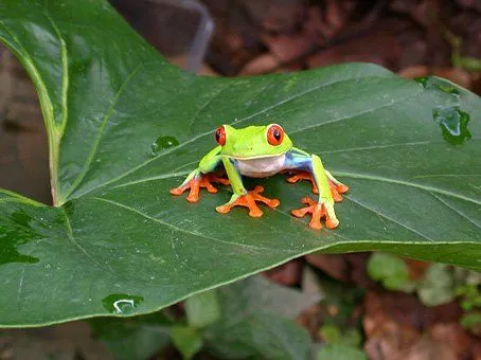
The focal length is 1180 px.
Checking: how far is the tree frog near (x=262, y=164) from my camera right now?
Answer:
Around 31.2 cm
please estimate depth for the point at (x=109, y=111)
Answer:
Around 36.6 cm
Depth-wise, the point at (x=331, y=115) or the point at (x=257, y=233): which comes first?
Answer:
The point at (x=257, y=233)
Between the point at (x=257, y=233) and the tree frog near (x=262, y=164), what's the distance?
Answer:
Around 2.6 cm
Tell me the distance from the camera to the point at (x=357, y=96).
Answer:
Around 36.0 cm
